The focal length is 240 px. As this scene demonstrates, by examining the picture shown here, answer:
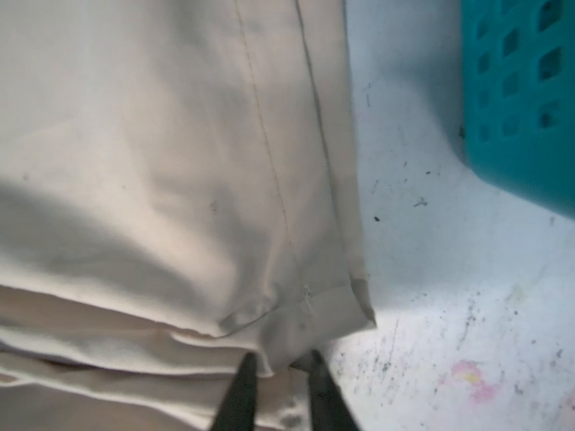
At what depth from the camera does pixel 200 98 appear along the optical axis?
9.8cm

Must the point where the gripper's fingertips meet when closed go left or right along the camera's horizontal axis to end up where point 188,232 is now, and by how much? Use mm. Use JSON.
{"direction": "left", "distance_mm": 39}

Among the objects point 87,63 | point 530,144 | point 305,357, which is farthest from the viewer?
point 305,357

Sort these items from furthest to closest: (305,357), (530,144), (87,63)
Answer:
(305,357)
(87,63)
(530,144)

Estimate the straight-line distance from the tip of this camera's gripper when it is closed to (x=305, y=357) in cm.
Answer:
3.3

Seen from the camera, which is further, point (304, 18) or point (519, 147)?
point (304, 18)

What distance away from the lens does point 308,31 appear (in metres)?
0.10

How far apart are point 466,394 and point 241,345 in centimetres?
11.8

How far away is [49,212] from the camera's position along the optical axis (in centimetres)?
10.4

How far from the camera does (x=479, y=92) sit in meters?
0.10

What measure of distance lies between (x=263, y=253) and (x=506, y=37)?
11.0cm

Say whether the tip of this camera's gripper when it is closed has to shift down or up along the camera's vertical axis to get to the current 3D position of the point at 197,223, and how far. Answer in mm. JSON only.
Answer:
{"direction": "up", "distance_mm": 50}

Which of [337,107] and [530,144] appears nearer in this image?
[530,144]

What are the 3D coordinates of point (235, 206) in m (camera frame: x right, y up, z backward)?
(-0.023, 0.003, -0.107)

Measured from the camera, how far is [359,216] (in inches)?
4.47

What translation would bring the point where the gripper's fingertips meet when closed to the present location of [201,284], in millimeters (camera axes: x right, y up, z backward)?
(-36, 23, -19)

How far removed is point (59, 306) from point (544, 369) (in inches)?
9.37

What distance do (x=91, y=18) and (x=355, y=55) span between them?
0.344 feet

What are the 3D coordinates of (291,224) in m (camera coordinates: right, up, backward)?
(0.002, -0.004, -0.110)

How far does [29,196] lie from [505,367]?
0.779ft

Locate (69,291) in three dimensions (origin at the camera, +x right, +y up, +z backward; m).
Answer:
(-0.100, -0.033, -0.107)

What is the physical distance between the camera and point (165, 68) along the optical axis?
95mm

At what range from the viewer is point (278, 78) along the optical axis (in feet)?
0.33

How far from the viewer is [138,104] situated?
0.320 ft

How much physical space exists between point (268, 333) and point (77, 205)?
10.2 cm

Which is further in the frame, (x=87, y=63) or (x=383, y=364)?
(x=383, y=364)

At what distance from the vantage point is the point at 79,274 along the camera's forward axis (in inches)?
4.18
